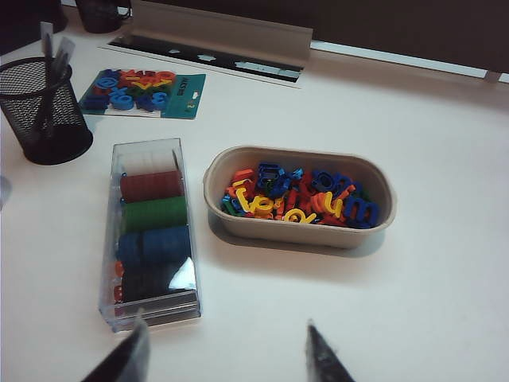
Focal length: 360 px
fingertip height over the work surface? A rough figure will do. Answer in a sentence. I'd estimate 209 mm.
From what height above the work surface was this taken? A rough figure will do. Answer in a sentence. The camera is at 303 mm.
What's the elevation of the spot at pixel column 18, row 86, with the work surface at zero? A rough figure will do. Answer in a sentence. Its height is 74 mm.
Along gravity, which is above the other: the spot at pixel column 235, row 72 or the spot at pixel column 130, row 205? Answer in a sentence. The spot at pixel column 130, row 205 is higher.
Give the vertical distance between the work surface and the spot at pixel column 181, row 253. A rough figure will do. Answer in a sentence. It's 37 mm up.
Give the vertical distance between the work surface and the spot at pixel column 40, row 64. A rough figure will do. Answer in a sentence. It's 90 mm up.
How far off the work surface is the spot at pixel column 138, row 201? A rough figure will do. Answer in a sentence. It's 35 mm up.
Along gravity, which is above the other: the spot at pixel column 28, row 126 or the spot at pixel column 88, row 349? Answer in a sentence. The spot at pixel column 28, row 126 is higher.
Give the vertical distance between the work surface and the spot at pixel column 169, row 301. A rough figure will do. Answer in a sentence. Its height is 36 mm.
